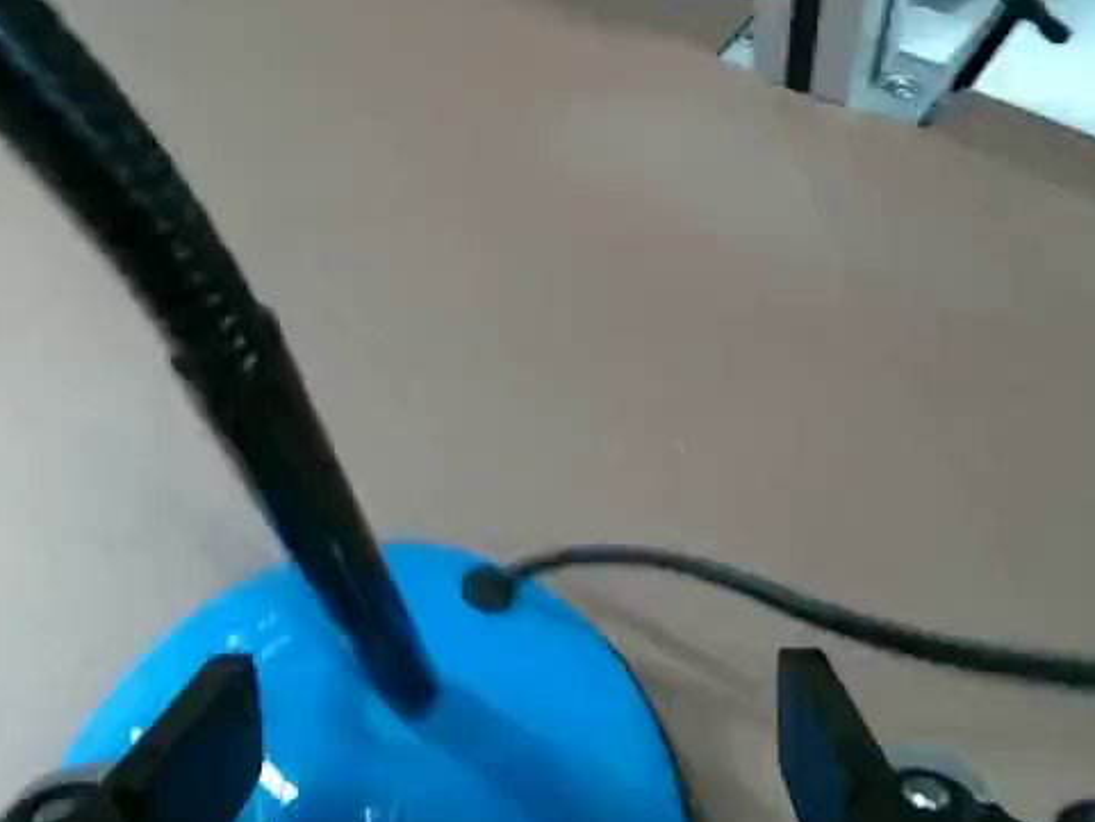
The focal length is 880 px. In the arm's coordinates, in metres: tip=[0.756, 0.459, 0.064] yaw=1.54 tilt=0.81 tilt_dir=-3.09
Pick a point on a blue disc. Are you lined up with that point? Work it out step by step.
Blue disc: pixel (533, 777)
Going straight down, the gripper lands at: (541, 694)
Gap right in the picture: about -0.002 m
Gap up in the picture: about -0.015 m
Picture right, in the arm's axes = (cos(yaw), sin(yaw)) = (cos(1.54), sin(1.54)) = (0.031, 1.000)
Picture up, in the arm's axes = (-sin(yaw), cos(yaw)) = (-1.000, 0.031)
Move = gap right * picture right + gap up * picture up = -0.002 * (0.031, 1.000) + (-0.015) * (-1.000, 0.031) = (0.015, -0.002) m
Target = tip + move = (0.756, 0.459) + (0.015, -0.002) = (0.771, 0.457) m
Distance to move = sqrt(0.015^2 + (-0.002)^2) = 0.015 m
Lined up (within 0.02 m)? 0.015 < 0.02, so yes
